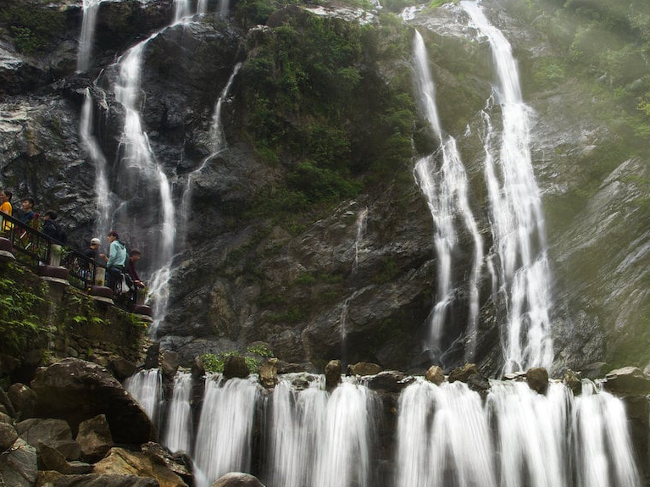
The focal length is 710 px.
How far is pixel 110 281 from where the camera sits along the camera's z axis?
2018cm

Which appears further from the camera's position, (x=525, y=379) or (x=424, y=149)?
(x=424, y=149)

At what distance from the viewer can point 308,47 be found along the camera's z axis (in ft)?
118

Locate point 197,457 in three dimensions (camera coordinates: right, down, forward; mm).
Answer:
(-2815, 4926, 17194)

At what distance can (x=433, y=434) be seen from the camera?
16.3 m

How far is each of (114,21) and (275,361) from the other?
79.6 feet

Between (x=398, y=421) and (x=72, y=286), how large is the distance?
8.13m

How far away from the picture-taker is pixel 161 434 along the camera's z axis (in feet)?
57.8

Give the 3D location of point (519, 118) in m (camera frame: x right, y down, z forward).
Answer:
(9.87, -6.35, 34.76)

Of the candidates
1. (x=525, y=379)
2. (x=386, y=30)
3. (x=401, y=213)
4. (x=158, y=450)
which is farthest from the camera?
(x=386, y=30)

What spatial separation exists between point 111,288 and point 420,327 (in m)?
12.6

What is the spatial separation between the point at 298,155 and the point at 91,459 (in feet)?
80.6

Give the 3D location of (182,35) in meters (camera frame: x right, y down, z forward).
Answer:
(-6.54, -9.96, 35.92)

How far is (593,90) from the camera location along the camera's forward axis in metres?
35.6

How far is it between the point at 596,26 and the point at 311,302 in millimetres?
23934

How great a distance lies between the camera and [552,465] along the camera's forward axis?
607 inches

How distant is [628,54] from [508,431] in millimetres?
28054

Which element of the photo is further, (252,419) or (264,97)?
(264,97)

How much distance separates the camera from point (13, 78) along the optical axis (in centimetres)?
3386

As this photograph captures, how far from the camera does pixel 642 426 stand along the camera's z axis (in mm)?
15273

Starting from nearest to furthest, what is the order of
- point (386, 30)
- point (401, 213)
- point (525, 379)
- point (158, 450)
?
1. point (158, 450)
2. point (525, 379)
3. point (401, 213)
4. point (386, 30)

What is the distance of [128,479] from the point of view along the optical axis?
913 centimetres

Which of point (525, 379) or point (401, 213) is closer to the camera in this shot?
point (525, 379)
